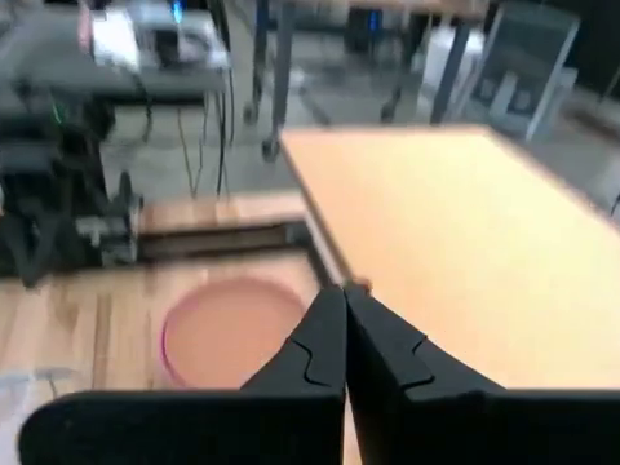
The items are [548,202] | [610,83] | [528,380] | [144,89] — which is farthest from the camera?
[610,83]

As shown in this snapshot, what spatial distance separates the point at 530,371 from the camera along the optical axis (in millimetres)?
619

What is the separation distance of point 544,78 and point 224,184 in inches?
92.87

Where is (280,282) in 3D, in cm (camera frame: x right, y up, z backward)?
(-4.8, -8.2, -69.0)

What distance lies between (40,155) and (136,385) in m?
0.288

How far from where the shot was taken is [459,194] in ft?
3.366

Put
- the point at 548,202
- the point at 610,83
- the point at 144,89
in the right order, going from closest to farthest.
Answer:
the point at 144,89 → the point at 548,202 → the point at 610,83

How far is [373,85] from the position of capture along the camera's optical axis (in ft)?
11.778

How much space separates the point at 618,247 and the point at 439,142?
0.545m

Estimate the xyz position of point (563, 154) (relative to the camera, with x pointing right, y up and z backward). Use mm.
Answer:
(1771, 545, -2903)

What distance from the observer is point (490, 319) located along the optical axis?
694mm

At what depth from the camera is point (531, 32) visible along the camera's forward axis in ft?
9.356

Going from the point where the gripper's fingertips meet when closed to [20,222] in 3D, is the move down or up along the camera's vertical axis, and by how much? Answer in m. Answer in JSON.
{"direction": "up", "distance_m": 0.029}

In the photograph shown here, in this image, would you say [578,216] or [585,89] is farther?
[585,89]

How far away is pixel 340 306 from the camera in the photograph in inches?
3.54

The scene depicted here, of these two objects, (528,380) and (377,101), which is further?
(377,101)

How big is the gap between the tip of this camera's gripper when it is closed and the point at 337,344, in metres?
0.037

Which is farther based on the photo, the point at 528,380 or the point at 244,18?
the point at 244,18

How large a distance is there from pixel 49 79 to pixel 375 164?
752 mm

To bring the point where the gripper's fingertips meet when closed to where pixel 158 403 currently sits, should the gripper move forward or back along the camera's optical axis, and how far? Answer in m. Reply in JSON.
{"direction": "back", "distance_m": 0.074}

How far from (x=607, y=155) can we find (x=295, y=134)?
2833 mm

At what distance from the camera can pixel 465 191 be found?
1.043m

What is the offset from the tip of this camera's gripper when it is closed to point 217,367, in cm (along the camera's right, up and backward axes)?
(-13.0, -15.7, -43.2)

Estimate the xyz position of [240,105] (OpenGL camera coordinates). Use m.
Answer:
(-0.487, 0.897, -2.947)

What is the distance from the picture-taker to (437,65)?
331.6 cm

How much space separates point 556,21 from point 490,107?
0.686 metres

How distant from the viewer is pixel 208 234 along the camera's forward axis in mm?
743
